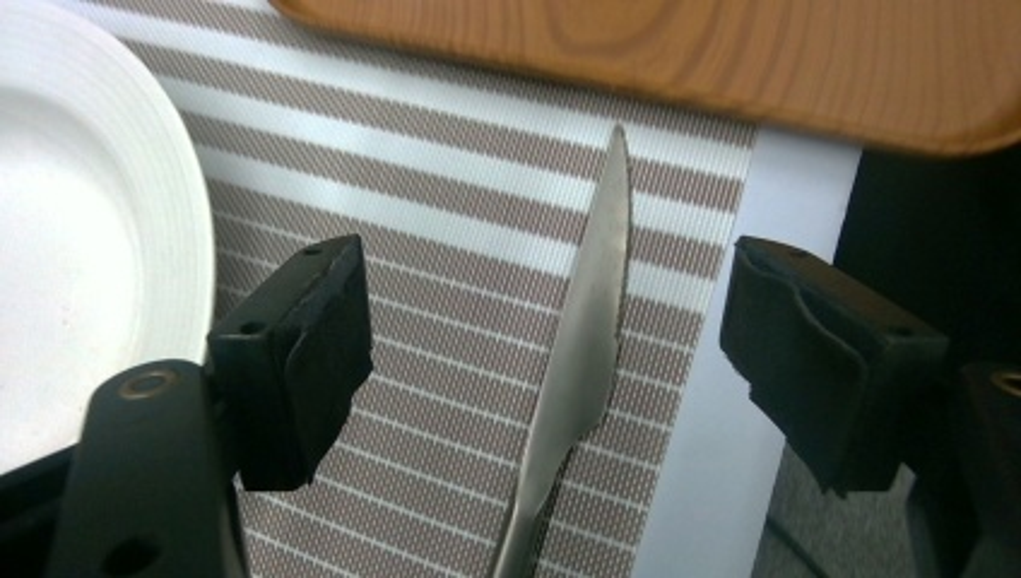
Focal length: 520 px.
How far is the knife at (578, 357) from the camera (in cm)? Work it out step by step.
Real size ≈ 2.0 cm
Opposite edges: (551, 350), (614, 367)
Size in pixels = √((614 − 551)² + (367 − 350)²) = 65 px
Distance from the camera = focal length × real size / size in pixels = 520 × 2.0 / 65 = 16.0 cm
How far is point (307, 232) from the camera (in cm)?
18.4
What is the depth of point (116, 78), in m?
0.17
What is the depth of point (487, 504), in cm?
16.4
